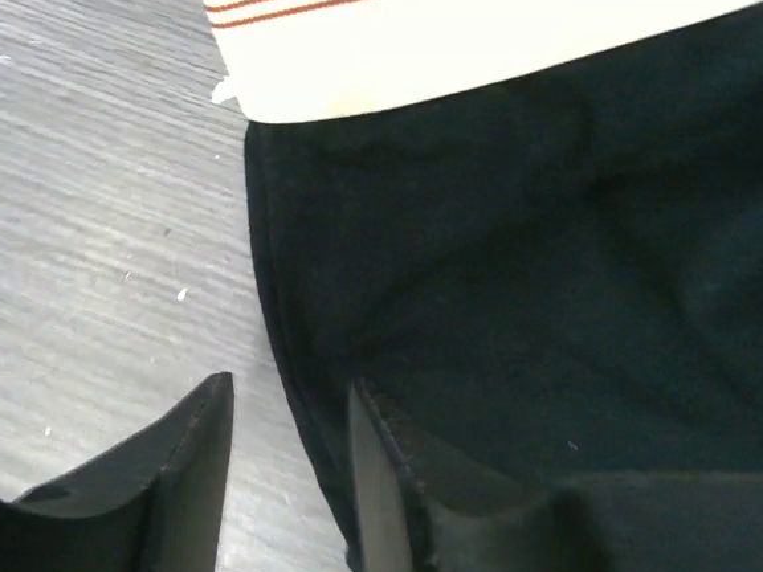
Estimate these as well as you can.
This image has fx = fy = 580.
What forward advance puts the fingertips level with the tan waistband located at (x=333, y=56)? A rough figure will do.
0.07 m ahead.
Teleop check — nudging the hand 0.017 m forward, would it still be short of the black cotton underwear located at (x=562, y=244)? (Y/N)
Y
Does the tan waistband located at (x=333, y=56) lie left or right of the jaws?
Right!
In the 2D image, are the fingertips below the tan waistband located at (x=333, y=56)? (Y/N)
Y.
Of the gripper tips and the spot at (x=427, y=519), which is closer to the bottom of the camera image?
The spot at (x=427, y=519) is nearer the bottom of the camera image than the gripper tips.
